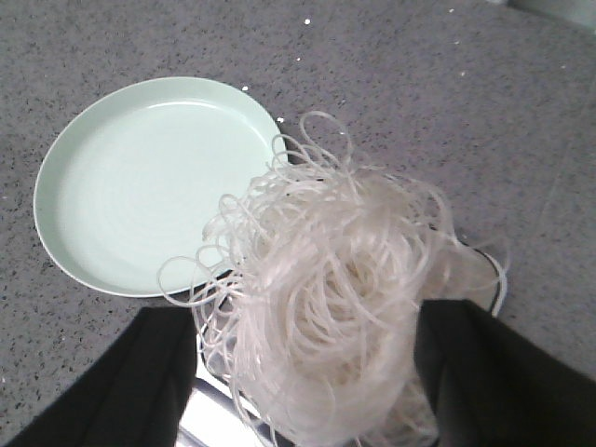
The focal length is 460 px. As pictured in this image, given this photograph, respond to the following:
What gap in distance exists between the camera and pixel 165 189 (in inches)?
13.65

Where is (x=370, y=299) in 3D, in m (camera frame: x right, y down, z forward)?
(0.033, 0.038, 0.203)

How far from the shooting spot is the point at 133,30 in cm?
43.0

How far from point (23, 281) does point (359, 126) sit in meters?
0.271

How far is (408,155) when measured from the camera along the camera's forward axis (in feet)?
1.164

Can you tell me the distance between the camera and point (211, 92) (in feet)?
1.221

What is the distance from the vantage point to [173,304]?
306 mm

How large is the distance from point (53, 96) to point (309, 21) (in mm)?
235

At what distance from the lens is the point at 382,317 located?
202mm

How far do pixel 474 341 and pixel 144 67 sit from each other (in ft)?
1.296

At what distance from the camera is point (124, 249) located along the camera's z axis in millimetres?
324

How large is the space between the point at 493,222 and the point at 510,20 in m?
0.207

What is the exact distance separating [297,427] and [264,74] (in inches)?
11.38

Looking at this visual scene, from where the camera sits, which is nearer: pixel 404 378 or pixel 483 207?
pixel 404 378

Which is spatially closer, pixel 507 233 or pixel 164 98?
pixel 507 233

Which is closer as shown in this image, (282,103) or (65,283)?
(65,283)

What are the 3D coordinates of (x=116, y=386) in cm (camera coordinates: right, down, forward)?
(-3.3, 3.2, 8.6)

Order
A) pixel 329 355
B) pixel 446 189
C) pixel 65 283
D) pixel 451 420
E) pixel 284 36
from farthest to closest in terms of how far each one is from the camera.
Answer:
pixel 284 36
pixel 446 189
pixel 65 283
pixel 329 355
pixel 451 420

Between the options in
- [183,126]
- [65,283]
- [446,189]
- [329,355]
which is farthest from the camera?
[183,126]

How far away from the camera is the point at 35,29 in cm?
43.5

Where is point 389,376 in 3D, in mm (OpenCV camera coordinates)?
(41, 71, 200)

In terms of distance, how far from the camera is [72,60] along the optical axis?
415mm

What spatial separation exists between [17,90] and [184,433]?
325 millimetres
